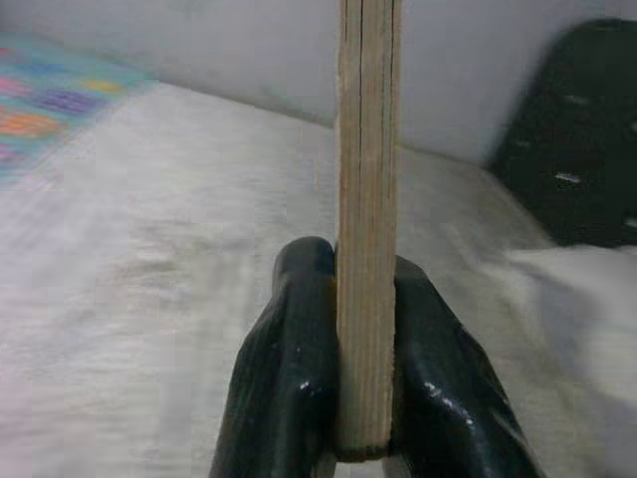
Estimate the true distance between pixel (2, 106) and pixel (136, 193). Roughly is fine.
Around 17 inches, point to point.
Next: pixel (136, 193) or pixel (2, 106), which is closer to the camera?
Pixel (136, 193).
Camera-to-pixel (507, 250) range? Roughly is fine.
Estimated at 40 inches.
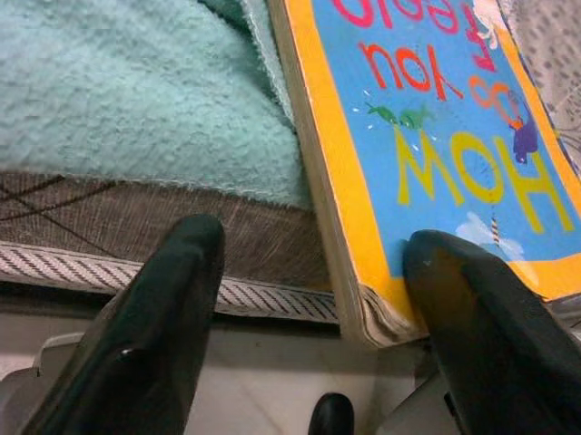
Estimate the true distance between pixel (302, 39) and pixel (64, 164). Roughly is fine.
Around 3 inches, point to point.
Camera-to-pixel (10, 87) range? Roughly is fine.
Estimated at 3 inches.
